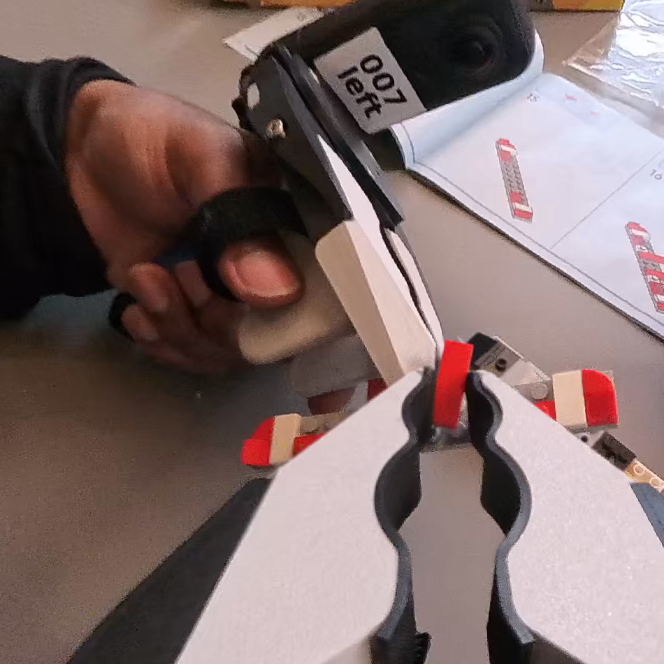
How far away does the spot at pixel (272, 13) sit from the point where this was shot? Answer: roughly 46.6 centimetres
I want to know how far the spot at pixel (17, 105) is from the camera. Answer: roughly 25.9 centimetres
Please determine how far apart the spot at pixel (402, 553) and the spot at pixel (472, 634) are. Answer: roughly 14.6 centimetres
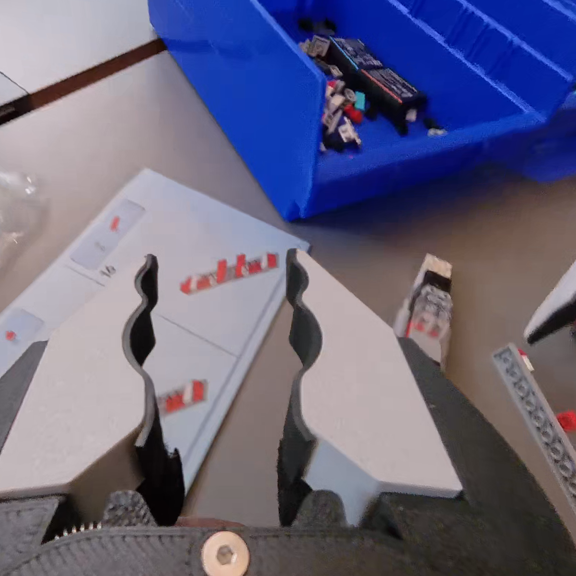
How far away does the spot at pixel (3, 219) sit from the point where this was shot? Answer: roughly 20.8 centimetres
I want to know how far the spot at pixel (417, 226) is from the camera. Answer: roughly 29.9 centimetres
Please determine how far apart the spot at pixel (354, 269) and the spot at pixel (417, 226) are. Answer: roughly 6.8 centimetres
